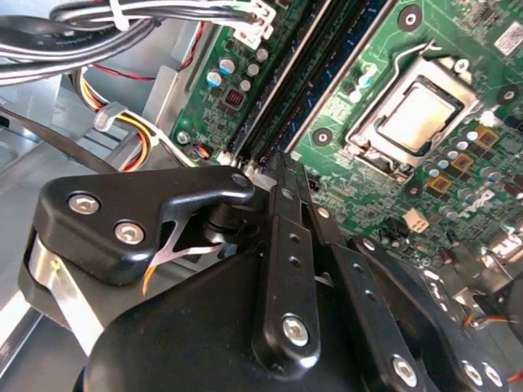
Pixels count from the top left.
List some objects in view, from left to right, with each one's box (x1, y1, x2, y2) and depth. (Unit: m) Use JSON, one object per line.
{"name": "black cable bundle", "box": [0, 0, 255, 87], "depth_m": 0.118}
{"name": "white power connector", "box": [234, 0, 277, 50], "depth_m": 0.146}
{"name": "green motherboard", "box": [288, 0, 523, 267], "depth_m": 0.216}
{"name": "white power connector", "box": [404, 208, 430, 234], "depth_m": 0.218}

